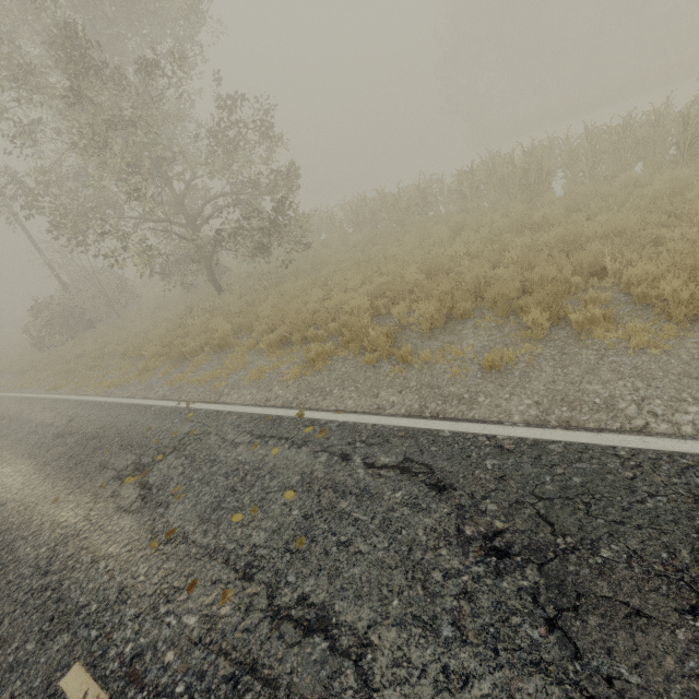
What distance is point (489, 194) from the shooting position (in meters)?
13.3

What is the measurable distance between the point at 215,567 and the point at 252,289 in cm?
1284

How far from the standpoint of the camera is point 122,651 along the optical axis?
127 inches

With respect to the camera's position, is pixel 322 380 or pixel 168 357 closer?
pixel 322 380

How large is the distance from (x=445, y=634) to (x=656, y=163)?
12691mm

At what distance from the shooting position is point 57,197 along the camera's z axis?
38.5 ft

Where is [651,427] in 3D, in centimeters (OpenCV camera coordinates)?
(301, 78, 349)

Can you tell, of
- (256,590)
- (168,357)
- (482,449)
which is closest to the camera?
(256,590)

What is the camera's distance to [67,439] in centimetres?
815

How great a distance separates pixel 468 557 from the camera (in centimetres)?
289

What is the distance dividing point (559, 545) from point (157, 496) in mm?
5024

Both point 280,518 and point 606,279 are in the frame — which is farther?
point 606,279

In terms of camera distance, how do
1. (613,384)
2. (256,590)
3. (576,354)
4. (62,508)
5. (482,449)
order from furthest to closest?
(62,508) > (576,354) > (613,384) > (482,449) > (256,590)

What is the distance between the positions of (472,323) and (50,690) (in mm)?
6987

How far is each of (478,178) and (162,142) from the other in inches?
430

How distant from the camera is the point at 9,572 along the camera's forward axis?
4.75 metres

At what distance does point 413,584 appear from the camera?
2850 mm

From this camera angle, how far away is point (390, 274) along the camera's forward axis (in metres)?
10.3

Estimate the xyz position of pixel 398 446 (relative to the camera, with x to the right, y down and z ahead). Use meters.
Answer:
(0.60, 1.19, 4.30)

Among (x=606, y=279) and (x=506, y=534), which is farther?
(x=606, y=279)

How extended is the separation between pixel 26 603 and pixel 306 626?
3797 millimetres

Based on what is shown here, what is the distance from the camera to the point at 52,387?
13.2 metres

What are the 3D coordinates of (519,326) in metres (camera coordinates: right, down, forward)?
(2.87, -0.40, 5.90)
